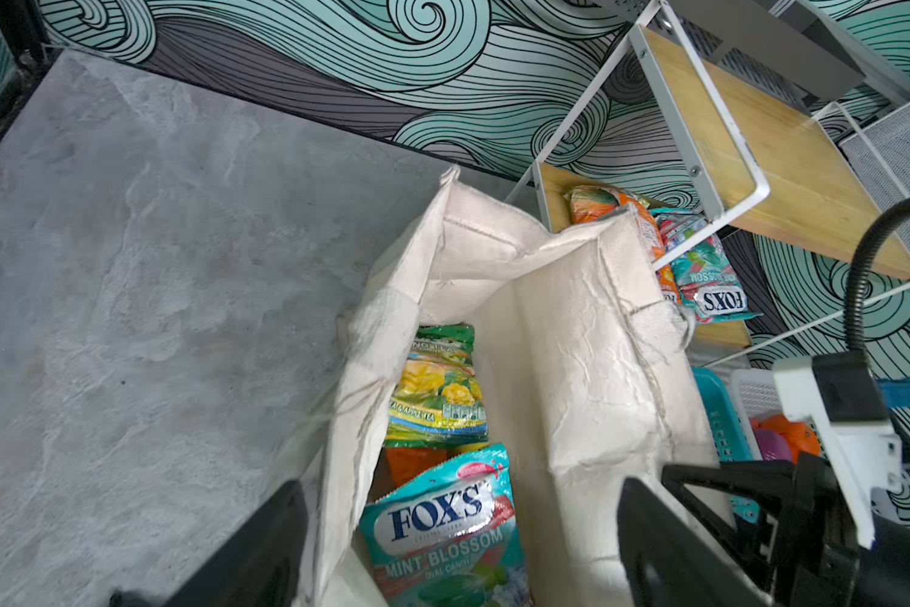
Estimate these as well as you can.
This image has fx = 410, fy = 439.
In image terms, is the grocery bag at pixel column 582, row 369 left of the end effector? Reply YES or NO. NO
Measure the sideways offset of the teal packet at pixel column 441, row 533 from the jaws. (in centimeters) Roughly 1.4 cm to the left.
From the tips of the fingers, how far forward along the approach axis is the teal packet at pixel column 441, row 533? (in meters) About 0.140 m, forward only.
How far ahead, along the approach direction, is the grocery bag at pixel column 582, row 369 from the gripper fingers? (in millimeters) The grocery bag at pixel column 582, row 369 is 192 mm ahead.
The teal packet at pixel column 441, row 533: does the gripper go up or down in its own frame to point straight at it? You'd move down.
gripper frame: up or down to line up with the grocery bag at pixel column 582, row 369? It's down in the gripper's frame.
